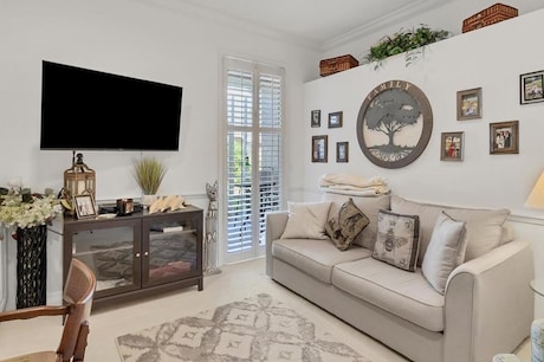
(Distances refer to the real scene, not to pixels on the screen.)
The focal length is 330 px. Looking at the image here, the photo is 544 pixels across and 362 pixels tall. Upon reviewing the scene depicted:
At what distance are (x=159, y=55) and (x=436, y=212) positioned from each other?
3003 millimetres

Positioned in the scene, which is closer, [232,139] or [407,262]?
[407,262]

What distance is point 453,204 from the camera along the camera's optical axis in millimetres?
2796

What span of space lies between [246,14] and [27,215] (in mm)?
2775

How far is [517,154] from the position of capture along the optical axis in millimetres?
2343

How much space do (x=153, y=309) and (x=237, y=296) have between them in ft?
2.31

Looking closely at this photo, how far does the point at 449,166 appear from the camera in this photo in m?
2.81

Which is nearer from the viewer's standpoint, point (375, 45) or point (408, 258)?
point (408, 258)

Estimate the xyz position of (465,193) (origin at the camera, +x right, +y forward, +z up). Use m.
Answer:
(1.65, 2.71, -0.10)

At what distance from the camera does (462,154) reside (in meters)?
2.70

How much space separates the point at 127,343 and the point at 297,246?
4.80ft

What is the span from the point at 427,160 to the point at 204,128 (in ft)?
7.66

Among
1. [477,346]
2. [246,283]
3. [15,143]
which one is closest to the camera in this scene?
[477,346]

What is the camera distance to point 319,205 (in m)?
3.36

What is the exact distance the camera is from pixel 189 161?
363 cm

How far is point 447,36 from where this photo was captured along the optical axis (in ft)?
9.49

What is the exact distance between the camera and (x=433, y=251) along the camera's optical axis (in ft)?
7.08

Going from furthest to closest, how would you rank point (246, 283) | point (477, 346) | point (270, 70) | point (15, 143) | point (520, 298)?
point (270, 70)
point (246, 283)
point (15, 143)
point (520, 298)
point (477, 346)

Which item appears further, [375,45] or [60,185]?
[375,45]

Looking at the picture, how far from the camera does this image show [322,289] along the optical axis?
107 inches

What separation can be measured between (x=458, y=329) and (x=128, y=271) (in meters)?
2.52

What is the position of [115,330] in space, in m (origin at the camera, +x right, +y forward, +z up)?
(-1.12, 2.56, -1.07)

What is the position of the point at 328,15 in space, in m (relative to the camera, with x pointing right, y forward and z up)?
(0.63, 3.55, 1.84)
